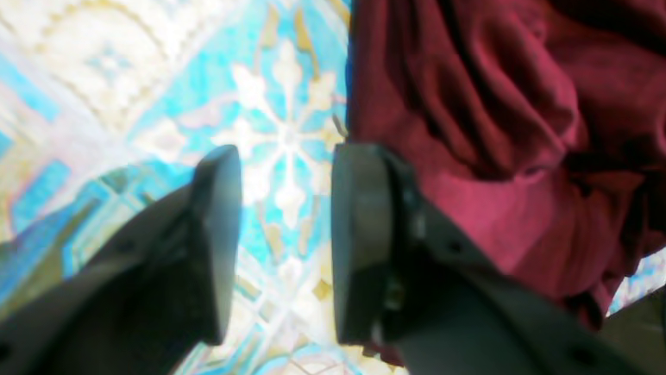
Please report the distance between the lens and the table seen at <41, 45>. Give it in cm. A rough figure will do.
12 centimeters.

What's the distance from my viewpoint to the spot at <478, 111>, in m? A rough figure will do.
0.18 meters.

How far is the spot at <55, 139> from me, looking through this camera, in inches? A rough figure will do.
5 inches.

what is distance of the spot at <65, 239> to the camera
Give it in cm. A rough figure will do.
13 centimeters.

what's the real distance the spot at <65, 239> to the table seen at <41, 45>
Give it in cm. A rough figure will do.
5 centimeters.

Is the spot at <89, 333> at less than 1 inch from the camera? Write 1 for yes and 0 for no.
0

